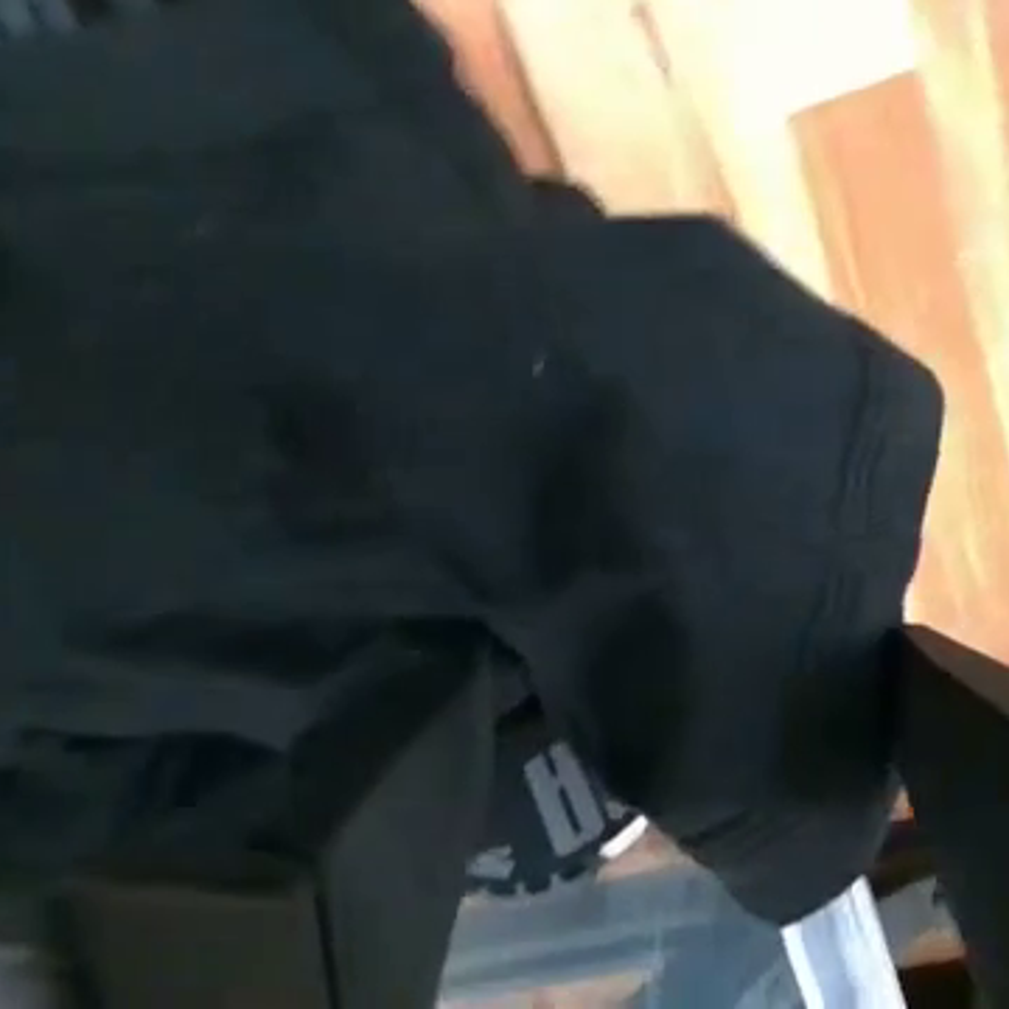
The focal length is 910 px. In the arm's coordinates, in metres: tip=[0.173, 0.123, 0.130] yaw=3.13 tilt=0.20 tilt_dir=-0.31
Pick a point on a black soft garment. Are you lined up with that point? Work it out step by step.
Black soft garment: at (191, 382)
Going straight down, the gripper lands at: (705, 660)
Gap right in the picture ≈ -0.103 m
Gap up in the picture ≈ 0.022 m
Picture right, in the arm's axes = (cos(yaw), sin(yaw)) = (cos(3.13), sin(3.13)) = (-1.000, 0.012)
Picture up, in the arm's axes = (-sin(yaw), cos(yaw)) = (-0.012, -1.000)
Move = gap right × picture right + gap up × picture up = -0.103 × (-1.000, 0.012) + 0.022 × (-0.012, -1.000) = (0.103, -0.023) m
Target = tip + move = (0.173, 0.123) + (0.103, -0.023) = (0.276, 0.100) m
Distance to move = √(0.103² + (-0.023)²) = 0.106 m
Lined up (within 0.02 m)? 0.106 ≥ 0.02, so no
